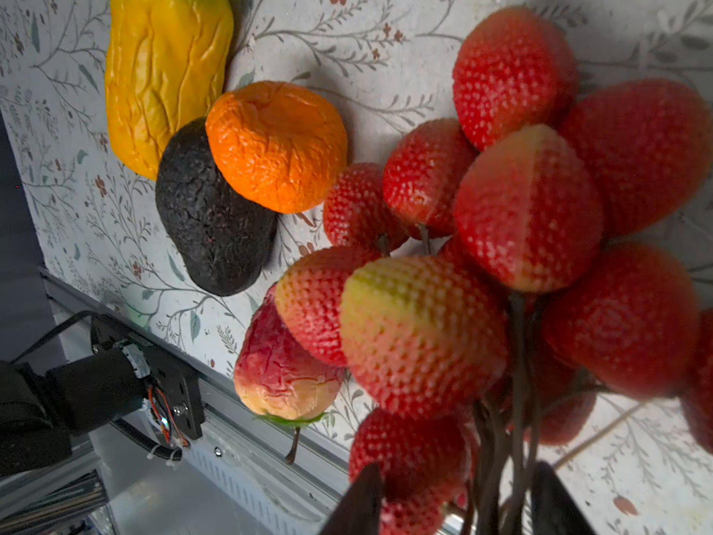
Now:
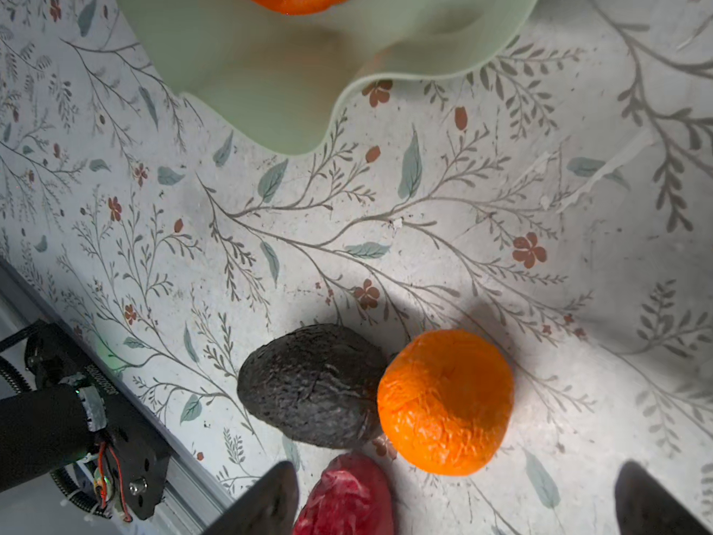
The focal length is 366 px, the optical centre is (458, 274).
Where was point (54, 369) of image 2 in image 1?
[109, 345]
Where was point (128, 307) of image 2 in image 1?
[134, 265]
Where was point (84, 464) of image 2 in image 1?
[149, 415]
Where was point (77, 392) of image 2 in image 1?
[122, 350]
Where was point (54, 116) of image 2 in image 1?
[47, 136]
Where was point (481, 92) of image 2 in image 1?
out of view
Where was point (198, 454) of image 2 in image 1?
[211, 362]
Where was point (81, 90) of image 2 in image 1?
[52, 100]
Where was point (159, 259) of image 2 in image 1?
[136, 207]
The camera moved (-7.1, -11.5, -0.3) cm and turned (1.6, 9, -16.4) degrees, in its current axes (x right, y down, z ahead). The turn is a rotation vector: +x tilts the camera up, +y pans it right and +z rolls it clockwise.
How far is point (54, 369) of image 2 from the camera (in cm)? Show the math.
In image 1: (109, 345)
Lens distortion: small
Corrected for the turn = (109, 345) rotated by (-1.6, -9, 16.4) degrees = (-31, 239)
Disparity in y = 239 - 369 = -130 px
Pixels from centre = 239 - 274 = -35 px
Depth = (focal length * move down - pixels from centre * move ahead) / disparity = (366 * (-11.5) - (-35) * (-0.3)) / (-130) = (-4209 - 10.5) / (-130) = -4219.5 / (-130) = 32.5 cm
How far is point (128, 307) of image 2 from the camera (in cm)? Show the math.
In image 1: (134, 265)
Lens distortion: small
Corrected for the turn = (134, 265) rotated by (-1.6, -9, 16.4) degrees = (35, 159)
Disparity in y = 159 - 307 = -148 px
Pixels from centre = 159 - 274 = -115 px
Depth = (focal length * move down - pixels from centre * move ahead) / disparity = (366 * (-11.5) - (-115) * (-0.3)) / (-148) = (-4209 - 34.5) / (-148) = -4243.5 / (-148) = 28.7 cm
